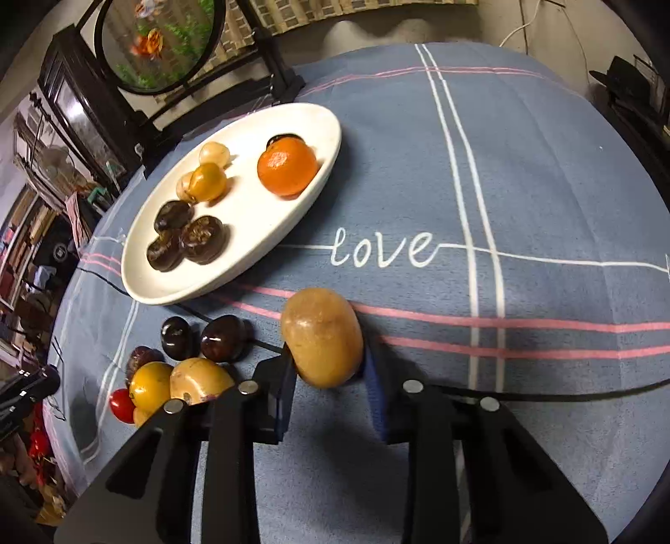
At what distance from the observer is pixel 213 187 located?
21.7 cm

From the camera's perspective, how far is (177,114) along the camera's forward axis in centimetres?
102.9

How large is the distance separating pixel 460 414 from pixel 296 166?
0.171 meters

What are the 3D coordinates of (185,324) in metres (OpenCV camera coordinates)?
(-0.102, 0.036, 0.156)

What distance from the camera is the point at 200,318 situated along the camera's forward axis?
0.173m

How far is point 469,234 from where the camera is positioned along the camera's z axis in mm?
127

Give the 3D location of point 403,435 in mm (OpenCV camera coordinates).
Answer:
(21, 48, 63)

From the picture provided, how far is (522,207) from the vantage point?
0.395ft

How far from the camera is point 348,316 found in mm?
106

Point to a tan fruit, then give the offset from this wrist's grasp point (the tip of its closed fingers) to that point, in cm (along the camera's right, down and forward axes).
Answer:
(323, 337), offset (-0.4, -1.2, -3.3)

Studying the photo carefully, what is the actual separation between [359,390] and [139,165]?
1749 mm

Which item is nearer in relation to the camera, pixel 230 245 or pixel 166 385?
pixel 166 385

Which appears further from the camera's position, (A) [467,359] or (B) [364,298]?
(B) [364,298]

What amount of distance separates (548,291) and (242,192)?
24.8 cm

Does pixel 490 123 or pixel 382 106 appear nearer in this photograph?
pixel 490 123

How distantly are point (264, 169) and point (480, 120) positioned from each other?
0.186 meters

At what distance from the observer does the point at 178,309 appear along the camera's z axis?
0.186m

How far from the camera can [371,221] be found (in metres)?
0.159
